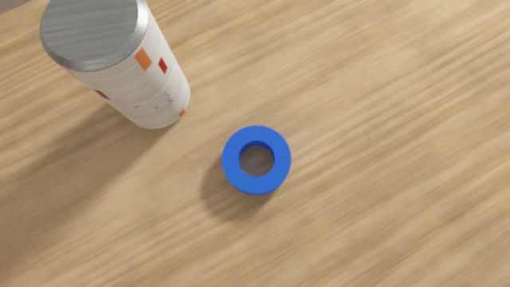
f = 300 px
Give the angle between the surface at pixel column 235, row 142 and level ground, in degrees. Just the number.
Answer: 0
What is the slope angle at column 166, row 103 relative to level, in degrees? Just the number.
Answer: 90
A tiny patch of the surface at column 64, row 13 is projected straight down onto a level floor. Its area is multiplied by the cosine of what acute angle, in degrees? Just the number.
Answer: 0
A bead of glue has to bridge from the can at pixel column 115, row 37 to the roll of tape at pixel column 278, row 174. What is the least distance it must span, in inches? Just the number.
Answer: 2.1
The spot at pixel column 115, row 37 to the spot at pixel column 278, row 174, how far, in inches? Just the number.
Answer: 6.2
